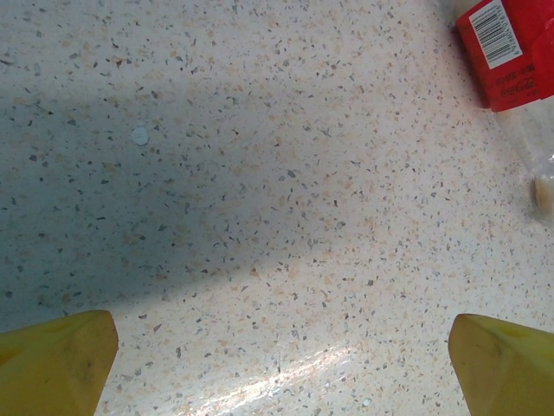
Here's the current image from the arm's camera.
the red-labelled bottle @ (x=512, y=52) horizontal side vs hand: right
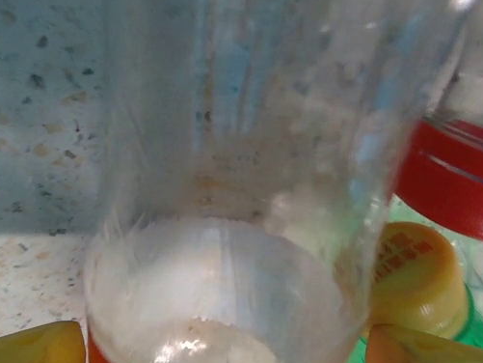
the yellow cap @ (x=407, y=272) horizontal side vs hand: right
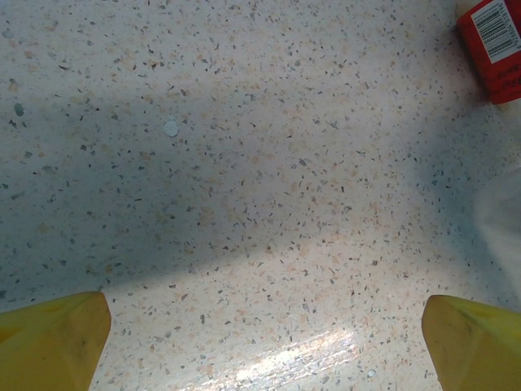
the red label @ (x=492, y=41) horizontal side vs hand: right
